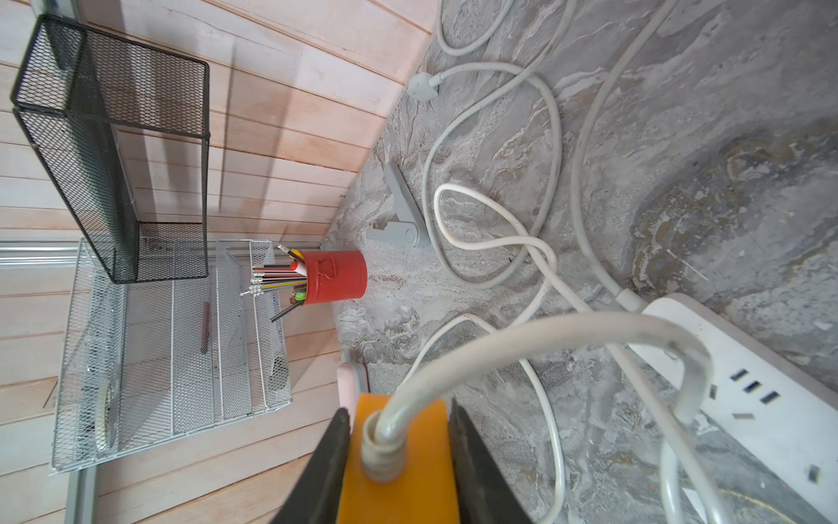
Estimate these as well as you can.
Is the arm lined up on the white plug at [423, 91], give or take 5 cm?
no
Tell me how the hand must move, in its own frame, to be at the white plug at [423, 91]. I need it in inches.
right 0.9 in / up 3.9 in / forward 14.4 in
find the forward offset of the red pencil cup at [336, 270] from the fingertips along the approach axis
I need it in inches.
approx. 15.7 in
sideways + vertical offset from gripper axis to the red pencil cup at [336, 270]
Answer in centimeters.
left 12.3 cm / down 16.4 cm
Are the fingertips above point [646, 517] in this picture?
yes
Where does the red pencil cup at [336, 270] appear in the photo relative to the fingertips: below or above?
above
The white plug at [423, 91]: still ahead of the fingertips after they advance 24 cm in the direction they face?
yes
